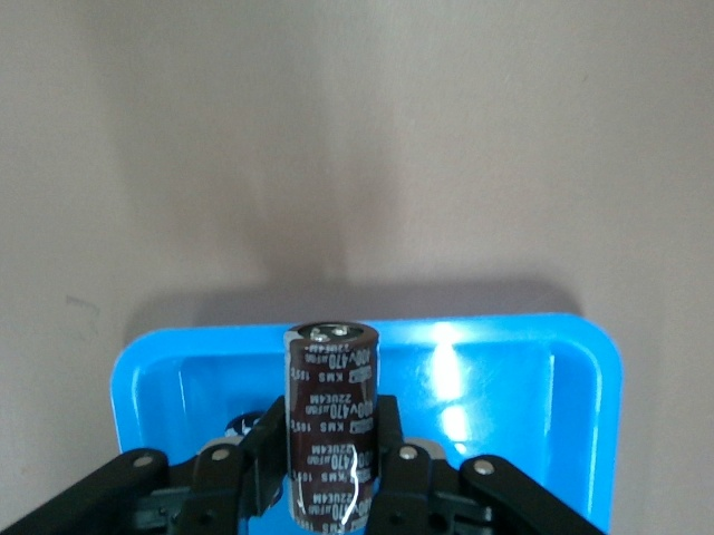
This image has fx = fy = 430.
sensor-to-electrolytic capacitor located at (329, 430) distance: 12.5 cm
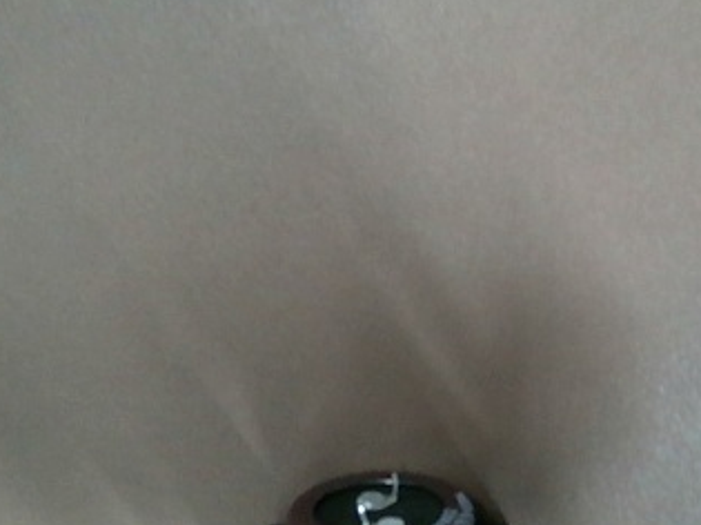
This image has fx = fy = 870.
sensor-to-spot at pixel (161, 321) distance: 15.6 cm
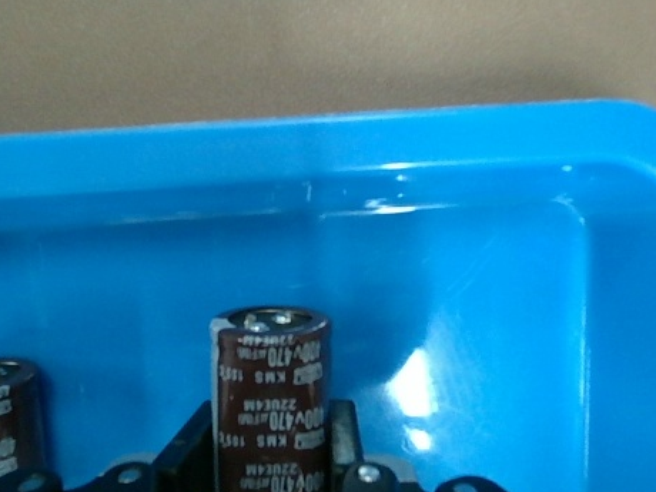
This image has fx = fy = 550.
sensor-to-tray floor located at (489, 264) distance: 16.2 cm
